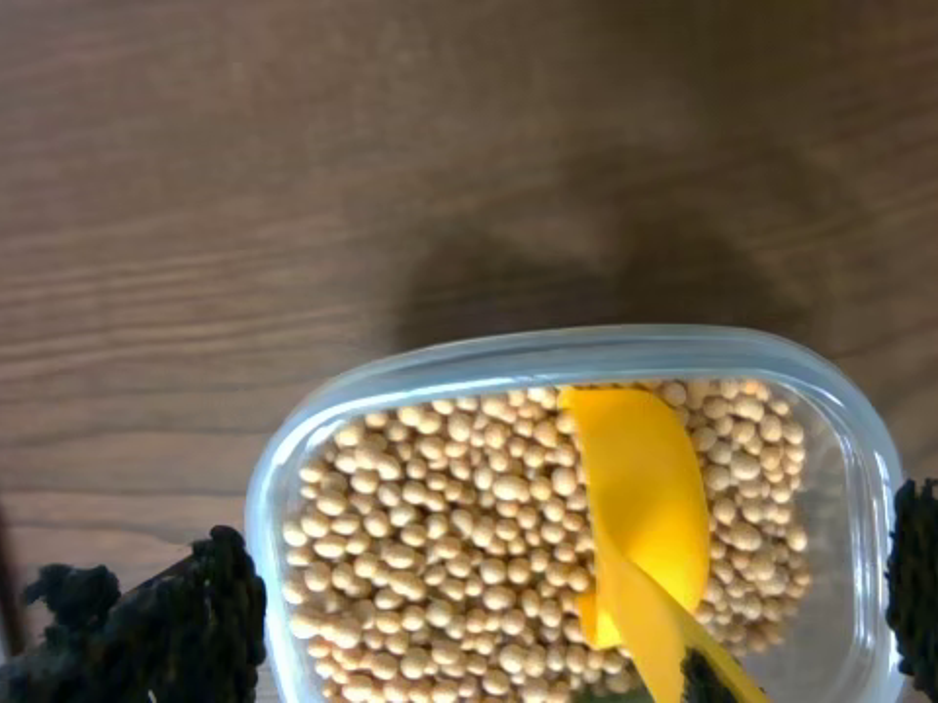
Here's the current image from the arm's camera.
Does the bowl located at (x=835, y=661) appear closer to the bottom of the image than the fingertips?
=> yes
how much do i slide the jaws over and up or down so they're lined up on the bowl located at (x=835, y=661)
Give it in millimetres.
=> 74 mm right; 73 mm down
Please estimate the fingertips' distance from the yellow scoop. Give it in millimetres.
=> 68 mm
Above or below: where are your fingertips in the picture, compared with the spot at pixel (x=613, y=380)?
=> below
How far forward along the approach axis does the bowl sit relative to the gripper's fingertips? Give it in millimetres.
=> 46 mm
